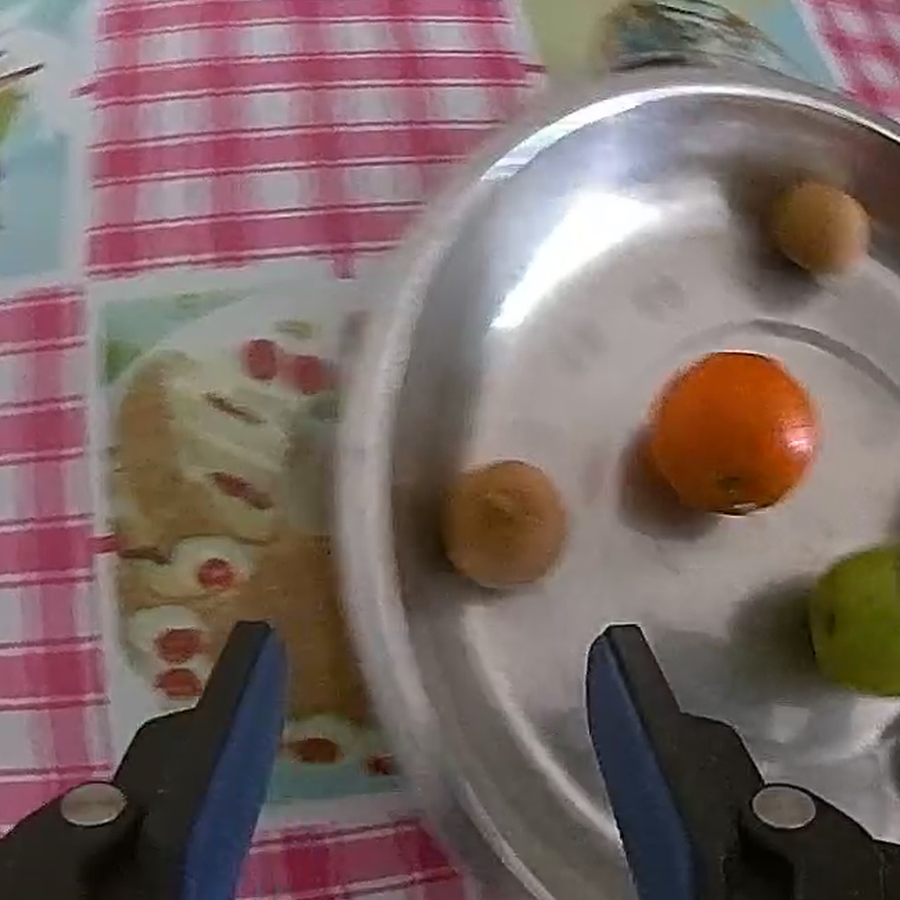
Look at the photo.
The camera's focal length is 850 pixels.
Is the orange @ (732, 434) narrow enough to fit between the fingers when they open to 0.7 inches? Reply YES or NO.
NO

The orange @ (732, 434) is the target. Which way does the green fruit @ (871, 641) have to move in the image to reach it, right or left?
left

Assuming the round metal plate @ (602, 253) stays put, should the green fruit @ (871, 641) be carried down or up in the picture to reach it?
up

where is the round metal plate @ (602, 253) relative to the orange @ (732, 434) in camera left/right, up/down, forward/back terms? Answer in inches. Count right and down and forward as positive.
(-0.8, -1.8, 1.6)

